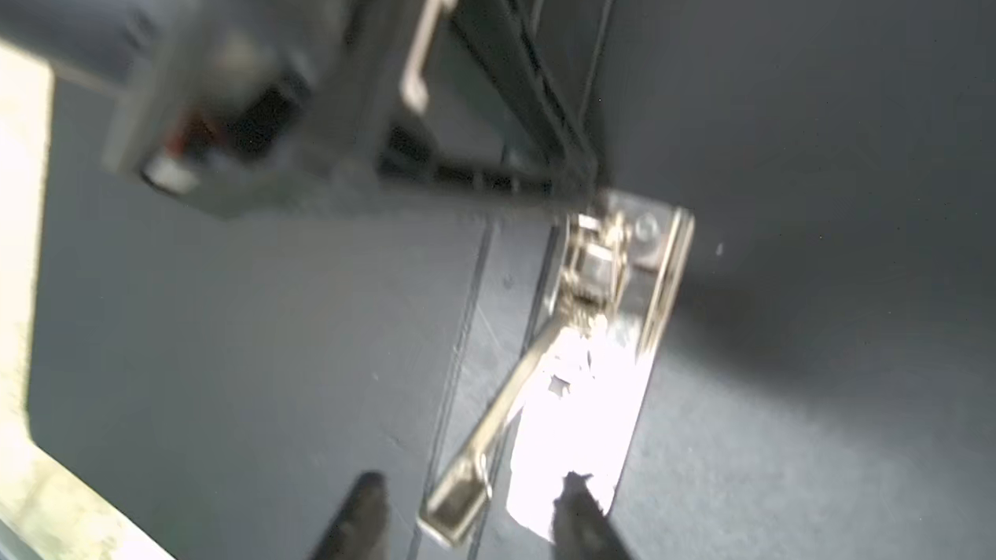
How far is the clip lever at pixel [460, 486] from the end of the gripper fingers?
0.025 m
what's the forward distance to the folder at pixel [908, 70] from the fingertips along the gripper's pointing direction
0.057 m
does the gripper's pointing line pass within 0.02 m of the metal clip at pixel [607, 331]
no
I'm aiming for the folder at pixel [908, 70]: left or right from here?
right
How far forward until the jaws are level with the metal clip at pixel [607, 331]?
0.060 m
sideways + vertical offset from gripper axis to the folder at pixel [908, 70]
0.101 m to the right / 0.060 m up
